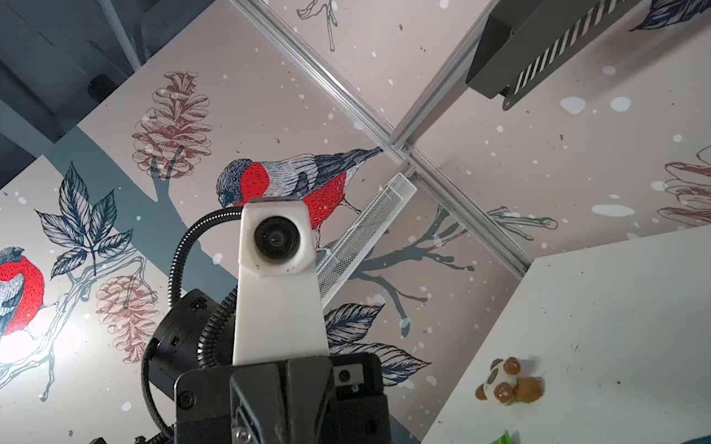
farther of point (243, 132) and point (163, 288) = point (243, 132)
point (227, 171) vs point (679, 33) nearer camera = point (679, 33)
lens-to-point (538, 64) distance = 16 inches
